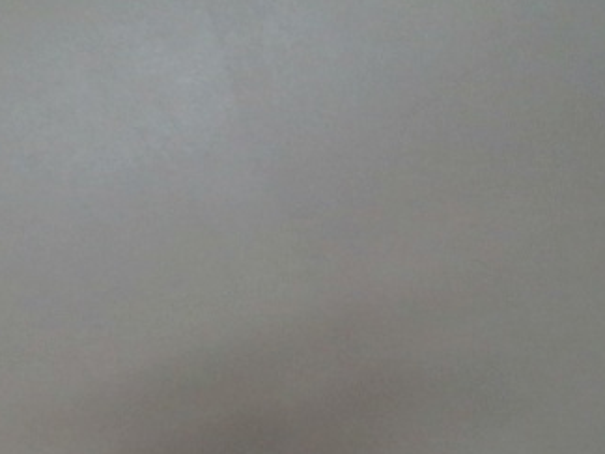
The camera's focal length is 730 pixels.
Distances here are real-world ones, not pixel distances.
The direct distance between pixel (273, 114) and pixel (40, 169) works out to 196 mm.
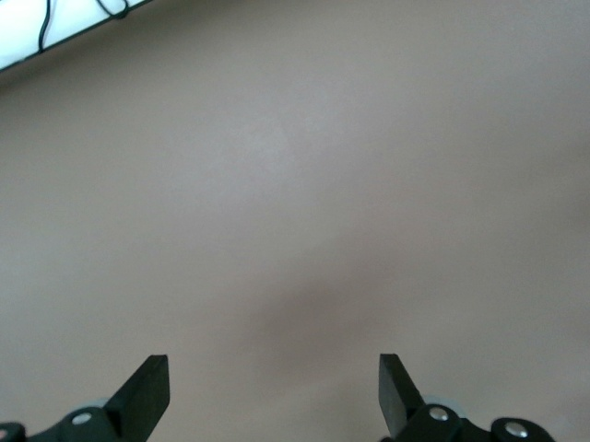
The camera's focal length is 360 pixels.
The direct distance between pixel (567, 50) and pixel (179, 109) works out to 647 mm.
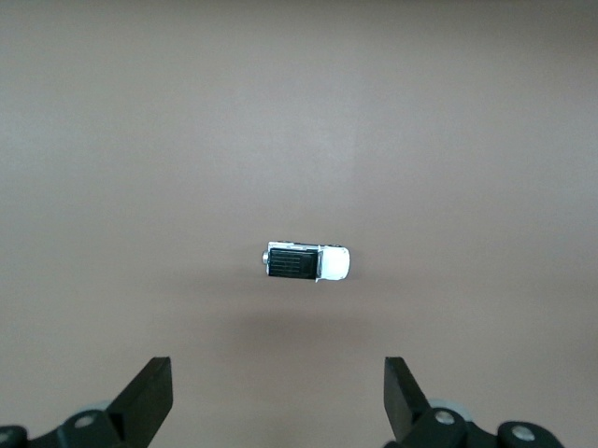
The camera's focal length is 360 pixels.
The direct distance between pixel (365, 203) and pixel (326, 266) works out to 117 mm.
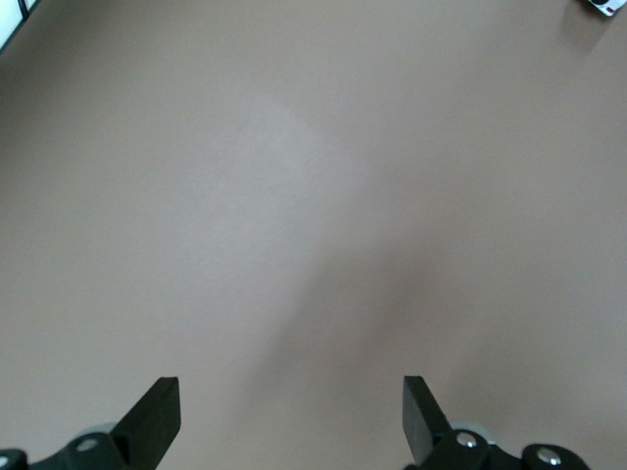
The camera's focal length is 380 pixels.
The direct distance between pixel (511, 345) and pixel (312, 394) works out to 239 mm.
